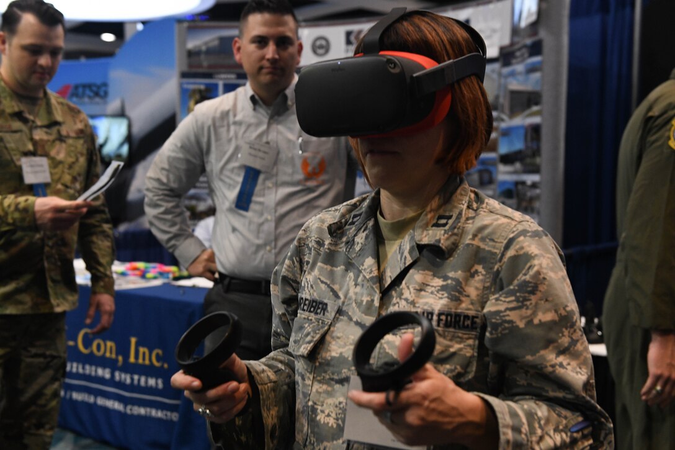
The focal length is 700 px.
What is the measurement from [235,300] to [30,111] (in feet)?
3.23

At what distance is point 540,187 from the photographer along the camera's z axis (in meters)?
4.22

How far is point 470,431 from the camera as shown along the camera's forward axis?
85 cm

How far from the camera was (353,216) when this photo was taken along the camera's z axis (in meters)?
1.13

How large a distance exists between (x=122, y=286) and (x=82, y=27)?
10.3 metres

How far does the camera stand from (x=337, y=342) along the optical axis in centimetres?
103

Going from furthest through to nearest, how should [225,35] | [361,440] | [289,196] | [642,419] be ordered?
[225,35] > [289,196] > [642,419] > [361,440]

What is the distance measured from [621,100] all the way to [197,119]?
10.9ft

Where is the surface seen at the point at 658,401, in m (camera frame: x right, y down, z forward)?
(0.88, 0.49, 1.94)

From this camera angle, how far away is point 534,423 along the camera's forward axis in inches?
34.4

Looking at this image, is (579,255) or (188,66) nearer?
(579,255)

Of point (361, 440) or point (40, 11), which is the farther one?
point (40, 11)

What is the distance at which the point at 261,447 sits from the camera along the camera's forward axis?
1.12 metres

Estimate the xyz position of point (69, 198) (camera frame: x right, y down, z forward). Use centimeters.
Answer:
(-97, -10, 254)

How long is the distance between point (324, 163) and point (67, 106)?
1.01 metres

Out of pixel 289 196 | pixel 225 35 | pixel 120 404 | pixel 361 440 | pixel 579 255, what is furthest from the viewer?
pixel 225 35

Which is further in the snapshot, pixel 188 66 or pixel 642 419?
pixel 188 66

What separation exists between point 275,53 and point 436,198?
154 centimetres

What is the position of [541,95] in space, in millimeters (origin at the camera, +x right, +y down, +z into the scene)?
(1198, -759, 4133)

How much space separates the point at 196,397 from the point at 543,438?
0.46 meters

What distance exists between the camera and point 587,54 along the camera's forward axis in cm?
488

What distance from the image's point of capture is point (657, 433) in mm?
2025

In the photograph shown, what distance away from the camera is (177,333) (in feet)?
10.5
